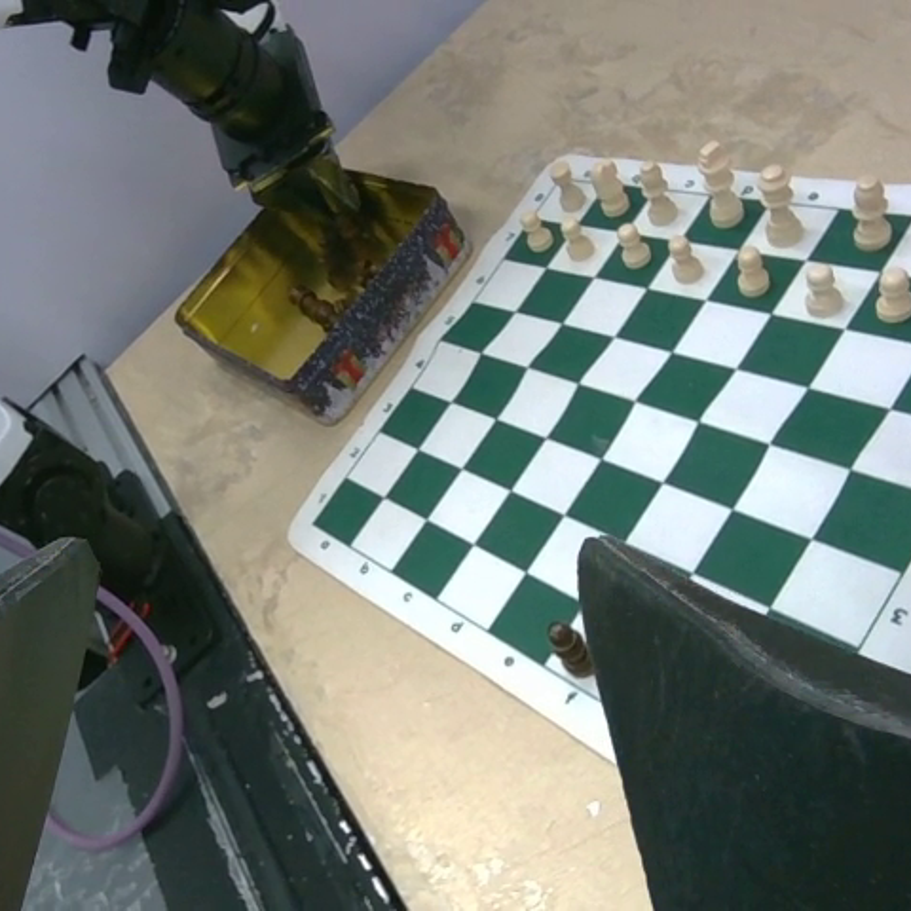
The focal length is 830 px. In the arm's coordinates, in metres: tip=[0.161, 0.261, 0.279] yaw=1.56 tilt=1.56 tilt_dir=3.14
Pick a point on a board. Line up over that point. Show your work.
Board: pixel (799, 450)
Going straight down, the gripper lands at: (689, 853)
Gap right in the picture ≈ 0.093 m
Gap up in the picture ≈ 0.165 m
Picture right, in the arm's axes = (cos(yaw), sin(yaw)) = (cos(1.56), sin(1.56)) = (0.011, 1.000)
Picture up, in the arm's axes = (-sin(yaw), cos(yaw)) = (-1.000, 0.011)
Move = gap right · picture right + gap up · picture up = 0.093 · (0.011, 1.000) + 0.165 · (-1.000, 0.011) = (-0.164, 0.095) m
Goal = tip + move = (0.161, 0.261) + (-0.164, 0.095) = (-0.003, 0.356) m
Distance to move = √((-0.164)² + 0.095²) = 0.190 m
Lined up before the move (within 0.02 m)? 0.190 ≥ 0.02, so no
